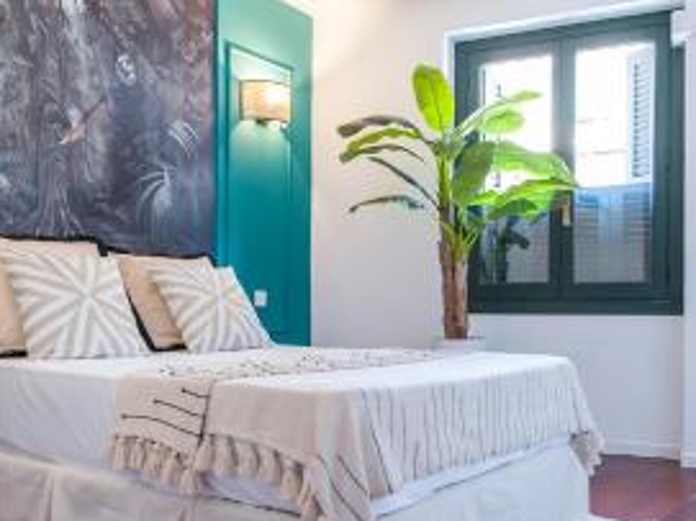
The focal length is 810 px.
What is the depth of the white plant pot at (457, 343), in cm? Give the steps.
Edge pixels: (433, 345), (486, 343)
True size: about 25.5 cm
Size in pixels = sqrt((486 - 433)^2 + (345 - 343)^2) = 53 px
Distance = focal length * true size / size in pixels = 810 * 25.5 / 53 = 389.7 cm
